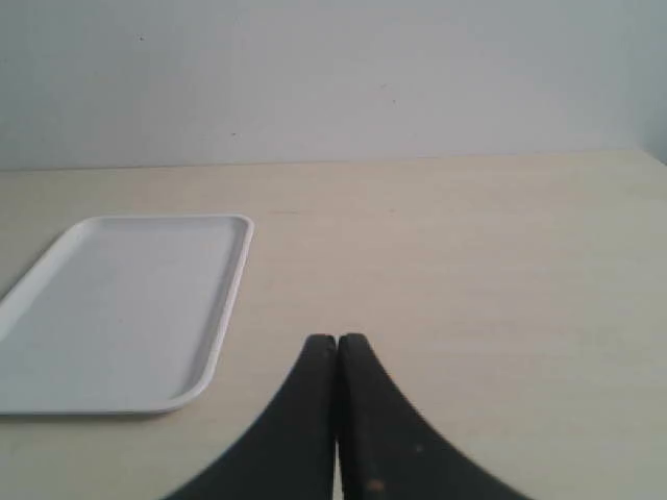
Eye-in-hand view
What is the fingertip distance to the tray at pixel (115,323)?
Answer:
The gap is 34.8 cm.
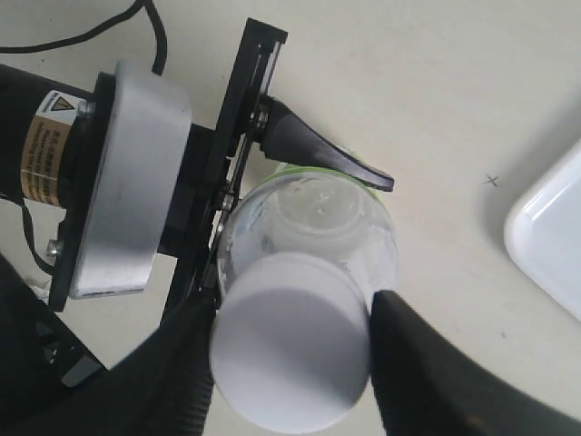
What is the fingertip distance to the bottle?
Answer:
The gap is 1.7 cm.
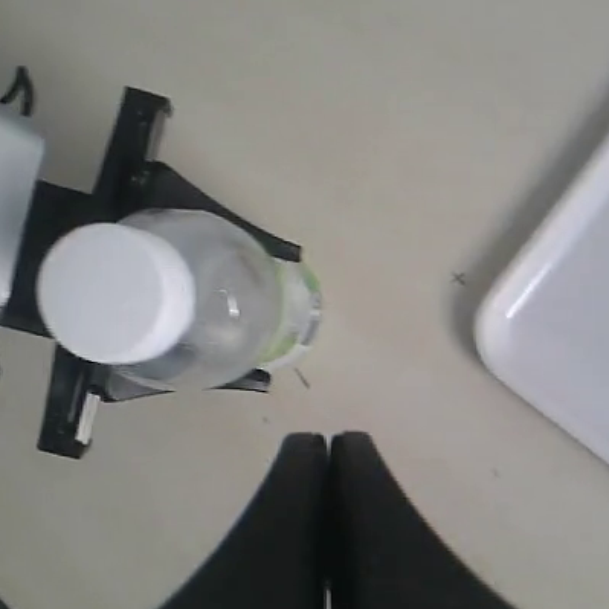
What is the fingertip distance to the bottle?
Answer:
The gap is 10.8 cm.
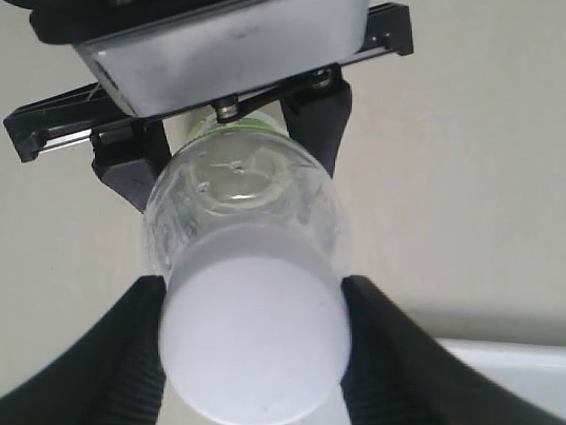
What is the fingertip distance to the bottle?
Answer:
The gap is 2.3 cm.
